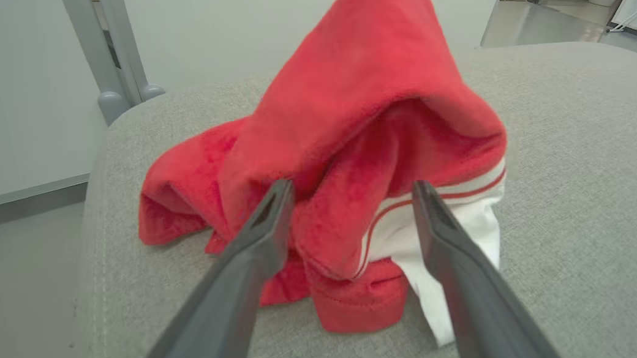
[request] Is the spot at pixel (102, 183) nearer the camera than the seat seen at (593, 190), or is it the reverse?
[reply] the seat seen at (593, 190)
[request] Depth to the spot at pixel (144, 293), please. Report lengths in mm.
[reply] 174 millimeters
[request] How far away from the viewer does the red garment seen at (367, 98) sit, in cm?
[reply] 9.6 centimeters
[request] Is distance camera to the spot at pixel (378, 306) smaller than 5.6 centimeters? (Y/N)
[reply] N
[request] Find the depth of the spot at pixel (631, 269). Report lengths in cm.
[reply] 16.7 centimeters
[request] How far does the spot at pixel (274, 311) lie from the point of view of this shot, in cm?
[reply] 15.4 centimeters
